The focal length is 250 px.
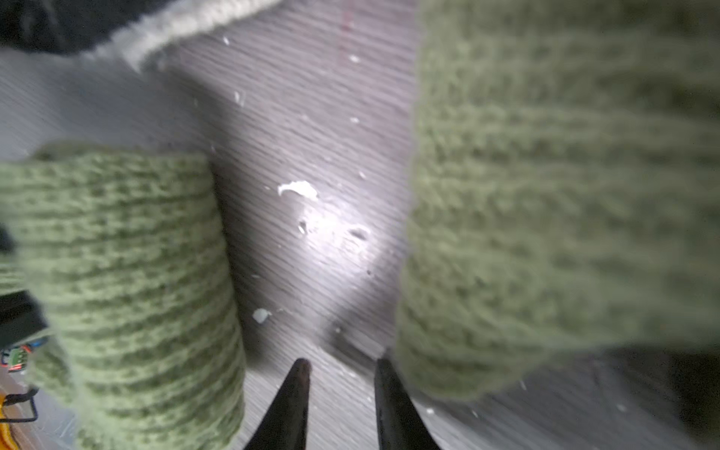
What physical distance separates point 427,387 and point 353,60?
86mm

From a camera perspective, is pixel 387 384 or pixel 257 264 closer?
pixel 387 384

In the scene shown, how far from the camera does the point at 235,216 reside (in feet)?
0.35

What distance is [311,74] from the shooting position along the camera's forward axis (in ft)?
0.25

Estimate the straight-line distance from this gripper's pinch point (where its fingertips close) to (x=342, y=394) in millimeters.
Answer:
22

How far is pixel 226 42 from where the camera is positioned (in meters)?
0.08

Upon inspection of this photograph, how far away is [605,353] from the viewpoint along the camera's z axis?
6.6 cm

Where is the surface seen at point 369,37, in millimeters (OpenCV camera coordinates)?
(5, -47, 68)

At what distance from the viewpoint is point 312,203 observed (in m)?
0.09

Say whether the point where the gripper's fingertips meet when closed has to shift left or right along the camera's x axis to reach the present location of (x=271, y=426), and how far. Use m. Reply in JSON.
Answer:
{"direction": "left", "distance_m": 0.021}

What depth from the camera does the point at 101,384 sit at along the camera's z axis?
0.07 meters

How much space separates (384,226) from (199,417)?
0.09 m

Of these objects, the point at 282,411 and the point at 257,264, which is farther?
the point at 257,264

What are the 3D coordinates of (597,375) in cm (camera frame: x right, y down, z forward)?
(6.7, 3.8, 6.8)

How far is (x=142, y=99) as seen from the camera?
0.11m

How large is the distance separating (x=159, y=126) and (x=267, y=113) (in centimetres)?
5.9

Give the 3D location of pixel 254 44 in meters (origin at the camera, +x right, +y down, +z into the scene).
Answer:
(-0.031, -0.054, 0.081)

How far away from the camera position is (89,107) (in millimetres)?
125

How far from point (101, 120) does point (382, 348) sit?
0.544ft

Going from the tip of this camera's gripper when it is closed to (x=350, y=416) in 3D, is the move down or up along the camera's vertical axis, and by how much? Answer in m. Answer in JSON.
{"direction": "down", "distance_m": 0.027}

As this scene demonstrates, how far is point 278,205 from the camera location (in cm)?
9.6

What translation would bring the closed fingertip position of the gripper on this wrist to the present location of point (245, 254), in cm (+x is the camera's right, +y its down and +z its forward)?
(-4.6, -3.9, 1.5)

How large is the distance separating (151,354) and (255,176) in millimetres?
62

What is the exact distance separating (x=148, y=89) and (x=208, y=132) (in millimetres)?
35

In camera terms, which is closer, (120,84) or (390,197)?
(390,197)
